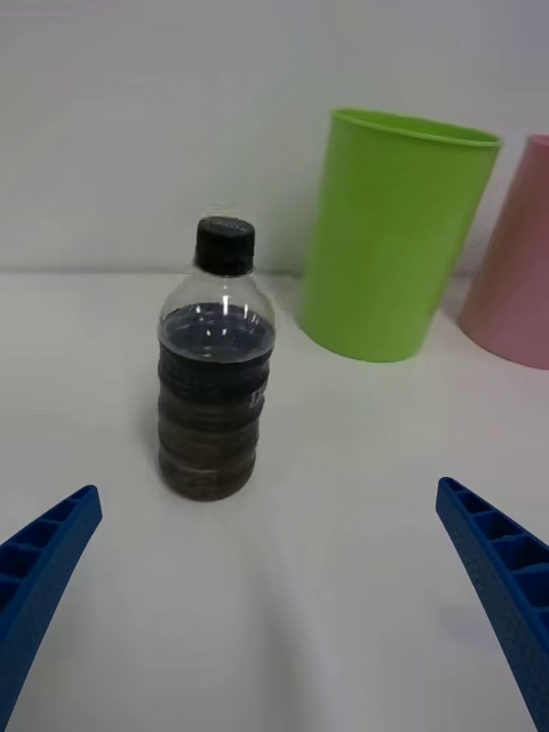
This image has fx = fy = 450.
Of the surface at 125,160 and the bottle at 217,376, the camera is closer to the bottle at 217,376.
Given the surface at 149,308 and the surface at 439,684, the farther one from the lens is the surface at 149,308.
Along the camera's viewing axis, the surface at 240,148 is 532 mm out.
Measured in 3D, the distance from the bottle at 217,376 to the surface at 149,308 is 308 mm.
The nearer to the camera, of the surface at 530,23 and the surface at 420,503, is the surface at 420,503.
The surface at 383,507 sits 314 mm from the camera.
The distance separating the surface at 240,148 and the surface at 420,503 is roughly 441 mm.
